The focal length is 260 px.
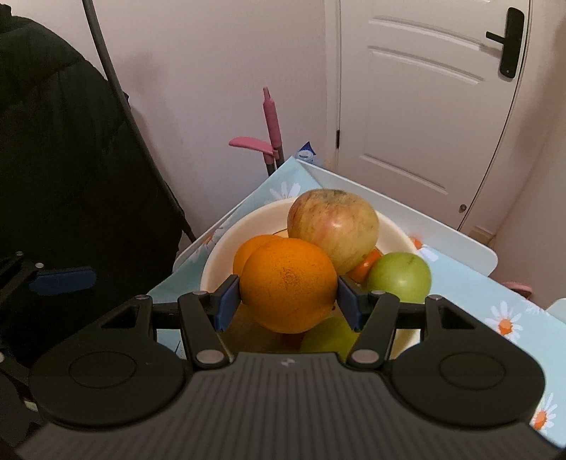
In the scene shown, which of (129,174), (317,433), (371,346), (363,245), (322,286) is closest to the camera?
(317,433)

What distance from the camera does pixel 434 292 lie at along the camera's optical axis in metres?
0.23

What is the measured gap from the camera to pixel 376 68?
94.0cm

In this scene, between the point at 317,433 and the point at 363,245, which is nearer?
the point at 317,433

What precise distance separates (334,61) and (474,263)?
1.09m

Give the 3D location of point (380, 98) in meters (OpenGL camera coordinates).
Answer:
(0.411, 0.524, -1.030)

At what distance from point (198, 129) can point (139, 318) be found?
74.6 centimetres

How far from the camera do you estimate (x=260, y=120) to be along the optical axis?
92.2 cm

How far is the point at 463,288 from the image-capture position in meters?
0.23

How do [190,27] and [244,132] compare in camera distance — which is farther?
[244,132]

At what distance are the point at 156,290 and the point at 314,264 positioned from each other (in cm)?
18.0

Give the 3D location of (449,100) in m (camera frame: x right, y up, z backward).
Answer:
(0.641, 0.460, -0.819)

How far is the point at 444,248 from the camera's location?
9.80 inches

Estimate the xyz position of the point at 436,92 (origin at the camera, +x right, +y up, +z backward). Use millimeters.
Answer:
(594, 496, -837)

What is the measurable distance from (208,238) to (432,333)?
22.2cm

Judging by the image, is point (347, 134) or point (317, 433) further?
point (347, 134)

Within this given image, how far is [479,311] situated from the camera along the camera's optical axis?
0.20m

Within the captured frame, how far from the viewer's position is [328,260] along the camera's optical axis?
13.4cm

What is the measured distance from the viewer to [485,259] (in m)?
0.22

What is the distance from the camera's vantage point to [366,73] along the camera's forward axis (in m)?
0.98

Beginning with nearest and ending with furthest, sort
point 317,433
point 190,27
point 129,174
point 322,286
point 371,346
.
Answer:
1. point 317,433
2. point 371,346
3. point 322,286
4. point 129,174
5. point 190,27

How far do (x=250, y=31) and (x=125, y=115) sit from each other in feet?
1.80

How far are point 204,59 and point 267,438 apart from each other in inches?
30.89
